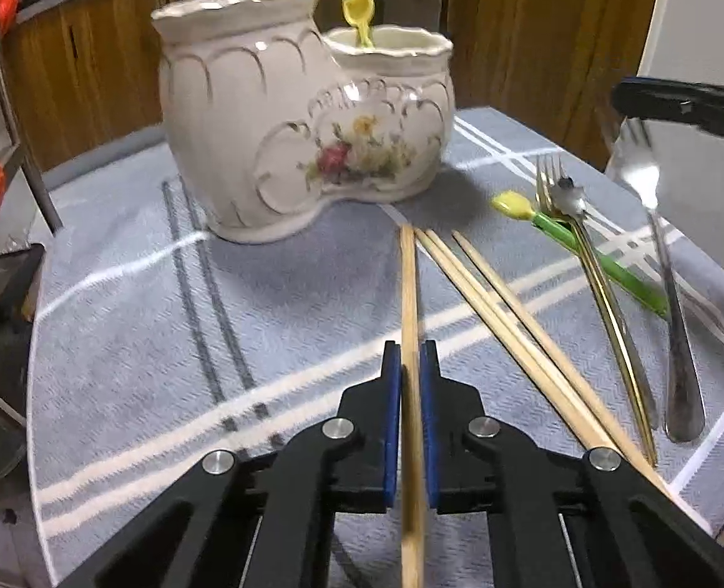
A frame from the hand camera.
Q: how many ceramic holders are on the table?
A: one
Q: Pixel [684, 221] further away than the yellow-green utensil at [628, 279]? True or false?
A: true
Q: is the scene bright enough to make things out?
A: yes, lit well enough
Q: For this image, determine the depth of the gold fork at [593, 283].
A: I'd say 7.3 inches.
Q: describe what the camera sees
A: A black gripper is over a thin wooden stick on a blue-grey striped cloth, with more sticks, some utensils and a floral ceramic holder nearby.
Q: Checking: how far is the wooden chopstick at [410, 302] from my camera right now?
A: It's about 7.2 inches away.
